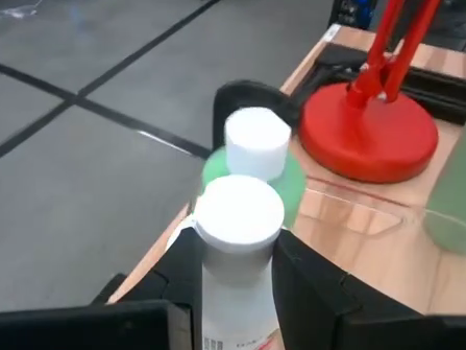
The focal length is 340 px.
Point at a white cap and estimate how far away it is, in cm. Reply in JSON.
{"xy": [256, 130], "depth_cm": 15.4}
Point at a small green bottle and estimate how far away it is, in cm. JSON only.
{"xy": [254, 156], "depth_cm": 14.9}
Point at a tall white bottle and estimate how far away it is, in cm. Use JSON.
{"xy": [239, 213], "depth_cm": 9.8}
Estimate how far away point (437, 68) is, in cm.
48.8
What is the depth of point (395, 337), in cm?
4.4
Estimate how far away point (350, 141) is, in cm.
35.4
